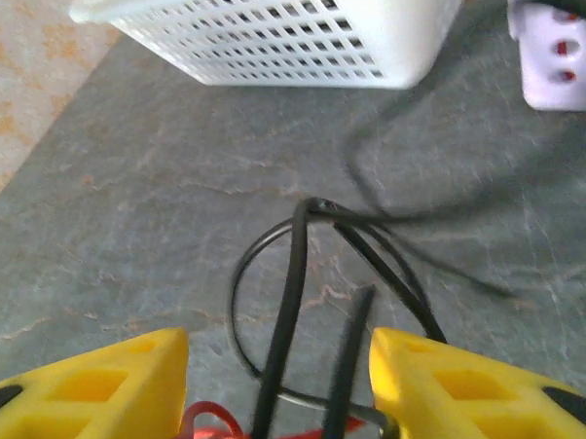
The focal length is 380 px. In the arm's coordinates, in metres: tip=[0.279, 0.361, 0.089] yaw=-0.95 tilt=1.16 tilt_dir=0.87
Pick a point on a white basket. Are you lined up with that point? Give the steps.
White basket: pixel (232, 28)
Spot straight below the gripper: (373, 394)
Error right in the picture: about -0.029 m
Error up in the picture: about 0.169 m
Picture right, in the arm's axes = (cos(yaw), sin(yaw)) = (cos(-0.95), sin(-0.95)) = (0.582, -0.813)
Picture up, in the arm's axes = (-sin(yaw), cos(yaw)) = (0.813, 0.582)
Move = error right * picture right + error up * picture up = -0.029 * (0.582, -0.813) + 0.169 * (0.813, 0.582) = (0.121, 0.122) m
Goal = tip + move = (0.279, 0.361) + (0.121, 0.122) = (0.400, 0.483) m
Distance to move = sqrt(0.121^2 + 0.122^2) = 0.172 m
Lined up (within 0.02 m)? 0.172 >= 0.02, so no
